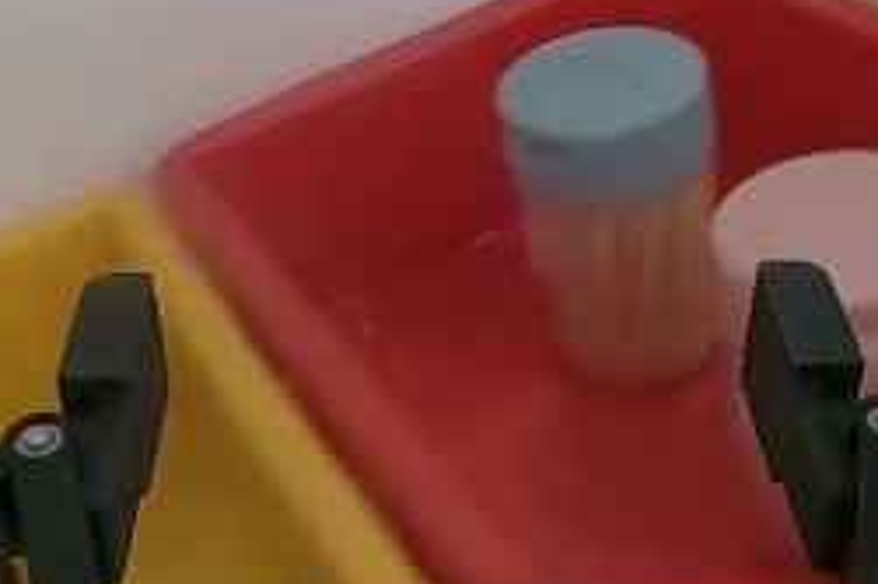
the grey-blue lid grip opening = 48mm
